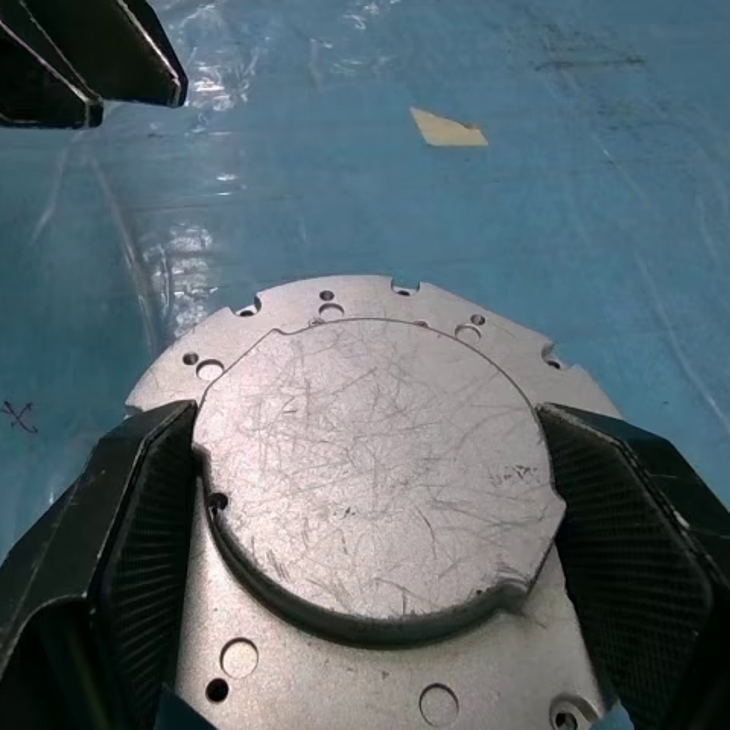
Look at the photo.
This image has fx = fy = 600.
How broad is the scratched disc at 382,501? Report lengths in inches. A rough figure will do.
2 inches
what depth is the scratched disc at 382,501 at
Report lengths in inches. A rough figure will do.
3 inches
